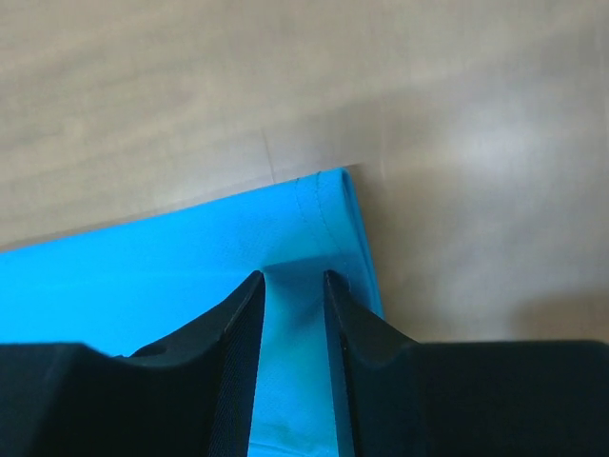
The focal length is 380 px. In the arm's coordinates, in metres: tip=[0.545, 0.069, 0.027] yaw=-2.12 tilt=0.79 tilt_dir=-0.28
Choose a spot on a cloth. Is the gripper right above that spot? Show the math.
Cloth: pixel (112, 289)
Going straight down, the gripper lands at: (294, 278)
Gap right in the picture: about -0.091 m
Gap up in the picture: about -0.011 m
Picture right, in the arm's axes = (cos(yaw), sin(yaw)) = (cos(-2.12), sin(-2.12)) = (-0.522, -0.853)
Picture up, in the arm's axes = (-sin(yaw), cos(yaw)) = (0.853, -0.522)
Move = gap right * picture right + gap up * picture up = -0.091 * (-0.522, -0.853) + (-0.011) * (0.853, -0.522) = (0.038, 0.083) m
New position = tip + move = (0.545, 0.069) + (0.038, 0.083) = (0.583, 0.152) m
Distance to move = sqrt(0.038^2 + 0.083^2) = 0.091 m
Lined up (within 0.02 m)? 0.091 >= 0.02, so no
